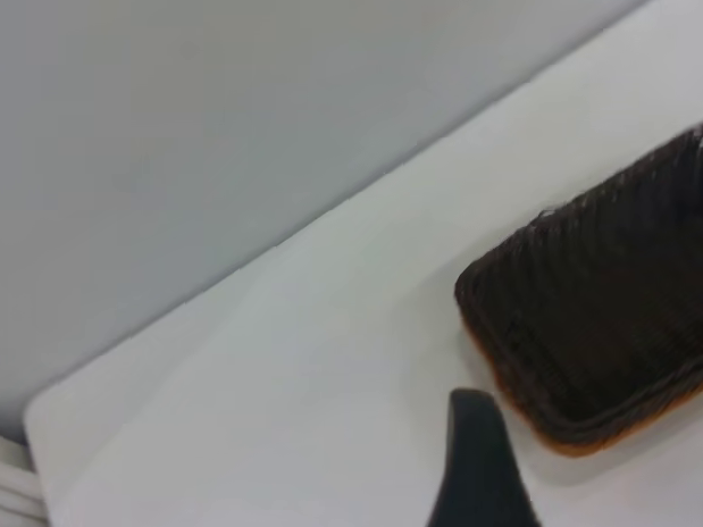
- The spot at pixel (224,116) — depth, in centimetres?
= 71.5
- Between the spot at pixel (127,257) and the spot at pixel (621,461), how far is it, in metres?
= 0.558
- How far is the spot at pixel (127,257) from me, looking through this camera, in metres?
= 0.787
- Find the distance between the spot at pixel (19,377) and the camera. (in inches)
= 32.9
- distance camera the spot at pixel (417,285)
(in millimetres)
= 810
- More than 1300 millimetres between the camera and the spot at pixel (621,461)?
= nope
